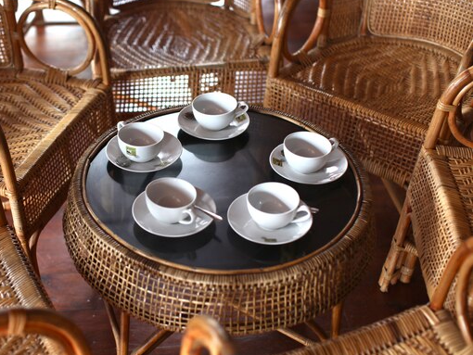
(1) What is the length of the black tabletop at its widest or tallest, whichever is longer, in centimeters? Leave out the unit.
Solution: 51
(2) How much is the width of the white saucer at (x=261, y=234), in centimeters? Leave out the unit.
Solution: 14
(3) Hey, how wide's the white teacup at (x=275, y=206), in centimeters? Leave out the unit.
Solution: 8
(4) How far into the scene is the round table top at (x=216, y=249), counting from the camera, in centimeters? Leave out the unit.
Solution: 159
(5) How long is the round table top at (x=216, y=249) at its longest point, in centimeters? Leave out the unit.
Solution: 55
